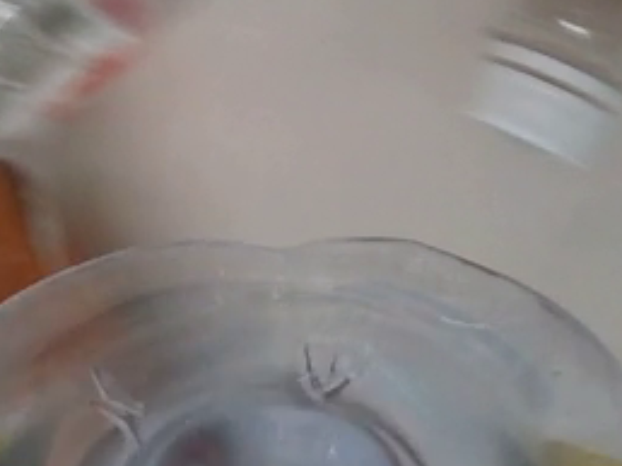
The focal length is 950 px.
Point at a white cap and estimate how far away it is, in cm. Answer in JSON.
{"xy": [538, 100], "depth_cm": 19.9}
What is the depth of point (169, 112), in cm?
27.7
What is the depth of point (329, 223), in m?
0.26
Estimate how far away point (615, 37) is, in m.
0.24
